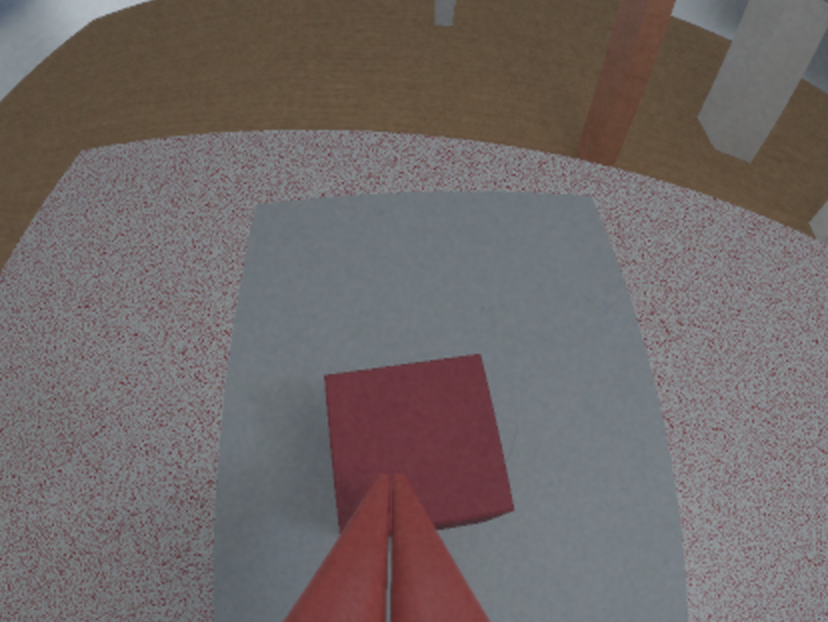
1. Left of the end effector or right of it, where's the spot at (715,205)?
A) right B) left
A)
2. left/right distance from the fingertips to the block near (419,439)
In inches, please.
0.4 inches to the right.
3. How much up or down, in tool terms, separates the jaws' aim from the spot at (591,599)?
A) 3.6 inches up B) 3.6 inches down
B)
4. Should the hand be moved left or right to match up with the spot at (591,599)?
A) right B) left
A)
5. In this image, how far are the gripper's fingertips from the spot at (689,447)?
A) 16.6 inches B) 7.6 inches C) 36.3 inches
B)
